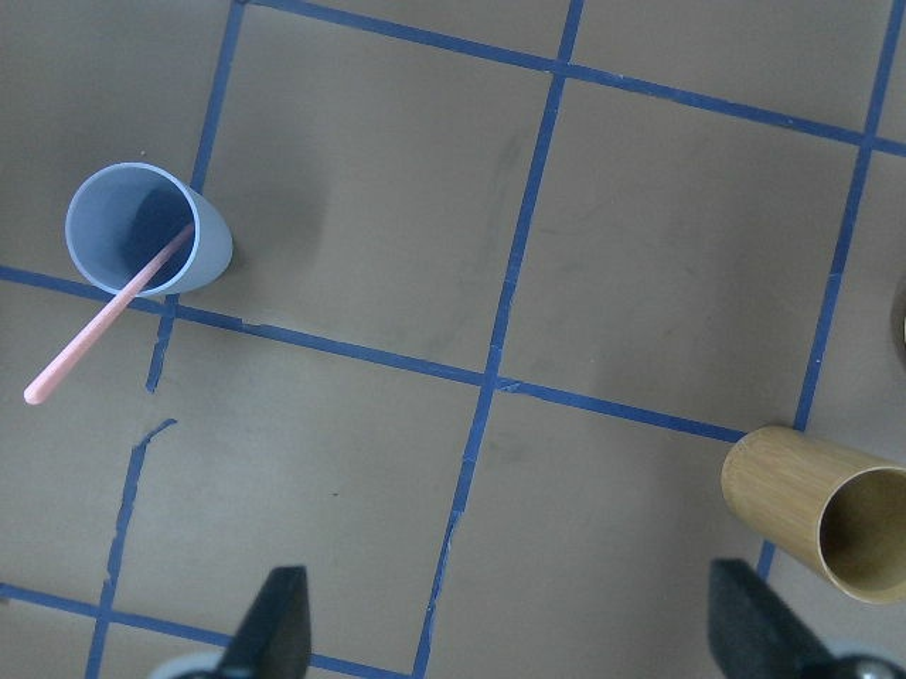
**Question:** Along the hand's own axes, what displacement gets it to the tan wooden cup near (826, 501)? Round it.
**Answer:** 8 inches right, 2 inches down and 8 inches forward.

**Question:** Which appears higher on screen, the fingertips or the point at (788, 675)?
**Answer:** The fingertips.

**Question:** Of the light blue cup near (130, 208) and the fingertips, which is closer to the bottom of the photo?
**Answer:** The fingertips.

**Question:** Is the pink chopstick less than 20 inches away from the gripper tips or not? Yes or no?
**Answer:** Yes.

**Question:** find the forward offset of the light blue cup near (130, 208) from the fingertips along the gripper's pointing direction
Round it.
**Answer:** 11 inches.

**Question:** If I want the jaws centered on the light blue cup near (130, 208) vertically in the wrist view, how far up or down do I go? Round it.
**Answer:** 4 inches up.

